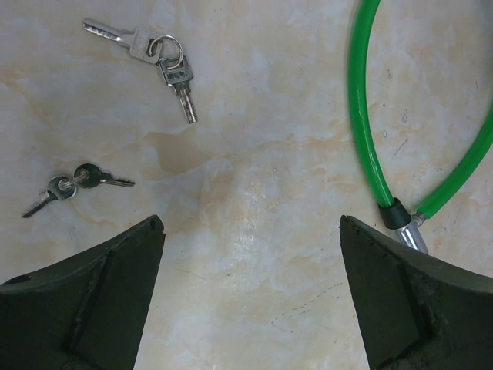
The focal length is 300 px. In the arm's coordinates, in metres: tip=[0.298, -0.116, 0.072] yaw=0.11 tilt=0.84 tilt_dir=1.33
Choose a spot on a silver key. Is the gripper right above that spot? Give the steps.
Silver key: at (137, 40)
Going straight down, the gripper lands at: (222, 206)
Gap right in the picture ≈ -0.050 m
Gap up in the picture ≈ 0.100 m
Picture right, in the arm's axes = (cos(yaw), sin(yaw)) = (cos(0.11), sin(0.11)) = (0.994, 0.110)
Picture up, in the arm's axes = (-sin(yaw), cos(yaw)) = (-0.110, 0.994)
Move = gap right · picture right + gap up · picture up = -0.050 · (0.994, 0.110) + 0.100 · (-0.110, 0.994) = (-0.061, 0.094) m
New position = tip + move = (0.298, -0.116) + (-0.061, 0.094) = (0.237, -0.022) m
Distance to move = √((-0.061)² + 0.094²) = 0.112 m
Lined up (within 0.02 m)? 0.112 ≥ 0.02, so no
